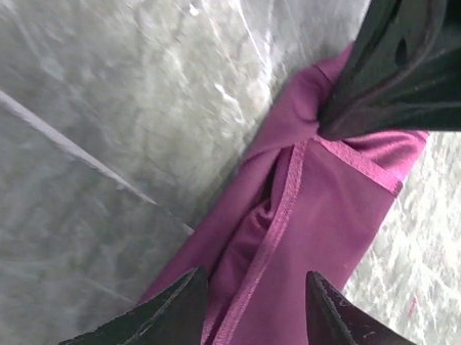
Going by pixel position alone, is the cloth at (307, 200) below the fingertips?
No.
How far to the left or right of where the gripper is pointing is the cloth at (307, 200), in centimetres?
It comes to 2.2 cm right.
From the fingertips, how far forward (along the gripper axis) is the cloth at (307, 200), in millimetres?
49 mm along the approach axis.
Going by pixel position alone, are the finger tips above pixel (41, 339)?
Yes.
